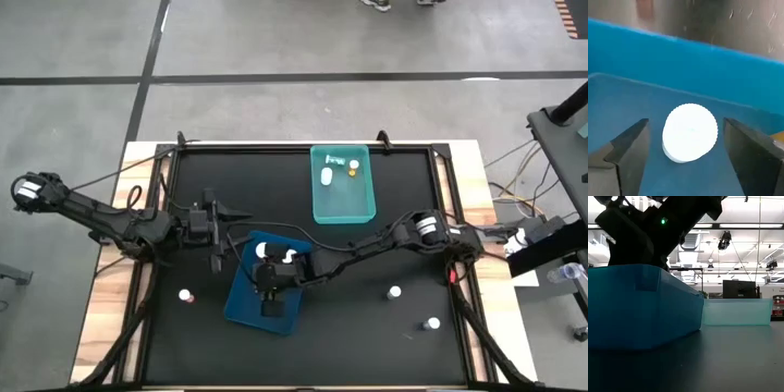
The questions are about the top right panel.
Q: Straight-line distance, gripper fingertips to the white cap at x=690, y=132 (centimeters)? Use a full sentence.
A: The distance from the fingertips to the white cap at x=690, y=132 is 1.5 centimeters.
